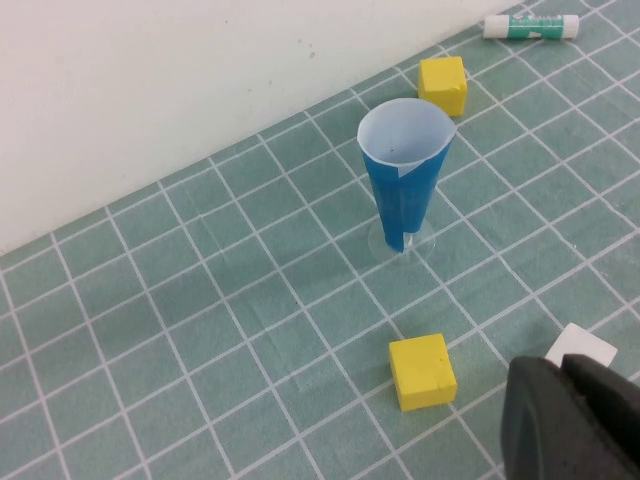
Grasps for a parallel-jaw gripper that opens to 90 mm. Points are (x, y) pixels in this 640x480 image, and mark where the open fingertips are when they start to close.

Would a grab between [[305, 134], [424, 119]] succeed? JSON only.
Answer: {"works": false, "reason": "slips"}

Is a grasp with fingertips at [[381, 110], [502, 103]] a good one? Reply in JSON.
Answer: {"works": false, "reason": "misses"}

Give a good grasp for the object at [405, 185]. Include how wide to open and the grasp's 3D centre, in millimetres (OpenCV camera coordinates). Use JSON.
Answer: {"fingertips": [[344, 161], [467, 159]], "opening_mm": 81, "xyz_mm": [55, -58, 403]}

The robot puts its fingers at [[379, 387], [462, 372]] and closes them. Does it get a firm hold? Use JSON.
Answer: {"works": true}

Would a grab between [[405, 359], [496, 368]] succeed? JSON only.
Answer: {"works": false, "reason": "finger_hits_object"}

